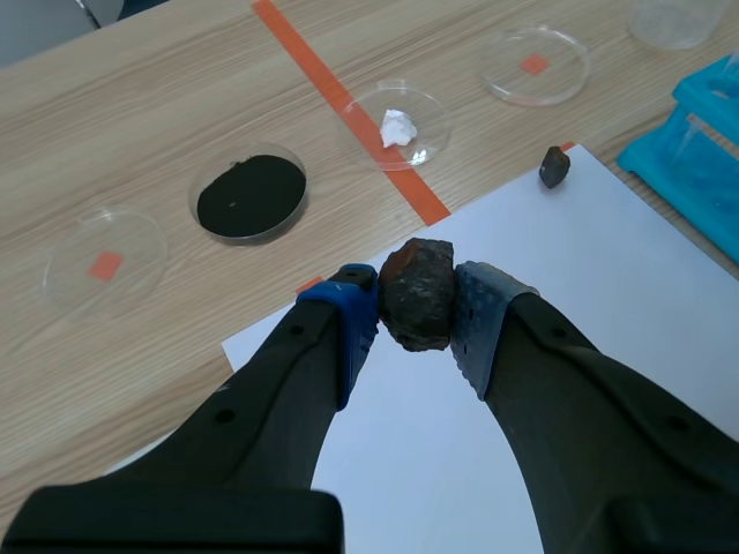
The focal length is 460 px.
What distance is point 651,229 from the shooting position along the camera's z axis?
300 millimetres

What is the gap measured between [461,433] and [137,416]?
189mm

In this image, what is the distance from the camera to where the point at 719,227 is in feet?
0.914

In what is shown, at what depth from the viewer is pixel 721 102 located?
0.833 ft

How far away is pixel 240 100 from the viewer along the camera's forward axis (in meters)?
0.386

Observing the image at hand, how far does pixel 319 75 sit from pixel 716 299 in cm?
34.2

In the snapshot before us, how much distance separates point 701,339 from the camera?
0.263 meters

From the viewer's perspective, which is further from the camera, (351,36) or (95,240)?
(351,36)

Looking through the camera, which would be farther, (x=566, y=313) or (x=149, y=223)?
(x=149, y=223)

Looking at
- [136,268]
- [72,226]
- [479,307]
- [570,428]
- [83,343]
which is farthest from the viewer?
[72,226]

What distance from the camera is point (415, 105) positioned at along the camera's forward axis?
368mm

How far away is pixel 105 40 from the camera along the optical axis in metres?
0.440

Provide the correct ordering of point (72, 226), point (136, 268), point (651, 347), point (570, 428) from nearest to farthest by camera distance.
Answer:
point (570, 428) < point (651, 347) < point (136, 268) < point (72, 226)

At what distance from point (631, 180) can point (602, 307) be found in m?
0.107

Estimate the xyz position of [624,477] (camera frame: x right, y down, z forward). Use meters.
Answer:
(0.042, 0.032, 0.075)

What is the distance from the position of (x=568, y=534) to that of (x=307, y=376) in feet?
0.201

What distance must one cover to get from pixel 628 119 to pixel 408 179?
0.586ft

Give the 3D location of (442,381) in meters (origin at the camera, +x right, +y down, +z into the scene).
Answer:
(0.040, 0.056, 0.263)

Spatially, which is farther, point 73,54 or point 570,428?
point 73,54

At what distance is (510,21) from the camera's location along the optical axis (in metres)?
0.410

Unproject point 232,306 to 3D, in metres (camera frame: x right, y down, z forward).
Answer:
(-0.092, 0.014, 0.297)

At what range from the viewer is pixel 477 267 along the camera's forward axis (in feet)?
0.414

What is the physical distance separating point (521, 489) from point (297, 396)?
18.9 cm
